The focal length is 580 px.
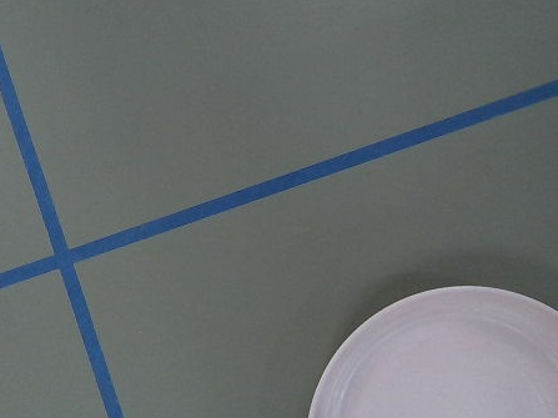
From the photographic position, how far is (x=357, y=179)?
0.39 meters

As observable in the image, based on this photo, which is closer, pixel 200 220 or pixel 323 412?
pixel 323 412

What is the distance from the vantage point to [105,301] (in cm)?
38.5

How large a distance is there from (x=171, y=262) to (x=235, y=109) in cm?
11.3

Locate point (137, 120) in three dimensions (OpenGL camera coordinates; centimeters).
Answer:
(-9.6, 6.1, -39.4)

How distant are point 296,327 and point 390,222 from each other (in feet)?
0.31

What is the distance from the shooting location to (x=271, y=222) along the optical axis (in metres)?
0.39

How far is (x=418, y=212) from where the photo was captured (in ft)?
1.28

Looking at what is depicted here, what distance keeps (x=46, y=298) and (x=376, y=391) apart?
229 mm

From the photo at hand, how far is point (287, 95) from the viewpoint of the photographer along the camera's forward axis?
0.40m

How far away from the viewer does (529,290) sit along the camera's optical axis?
38.9 cm

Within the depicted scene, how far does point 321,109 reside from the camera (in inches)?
15.58

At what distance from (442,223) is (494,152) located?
58 mm

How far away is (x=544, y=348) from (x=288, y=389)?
0.541 feet

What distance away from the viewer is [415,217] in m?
0.39

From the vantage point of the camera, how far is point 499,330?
0.38 metres

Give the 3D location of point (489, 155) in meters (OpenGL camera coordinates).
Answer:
(0.139, 0.035, -0.395)

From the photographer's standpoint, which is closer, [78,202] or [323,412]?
[323,412]

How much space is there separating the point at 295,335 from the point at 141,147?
16.4 centimetres

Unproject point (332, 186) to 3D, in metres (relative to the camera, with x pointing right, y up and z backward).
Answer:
(0.036, 0.015, -0.392)
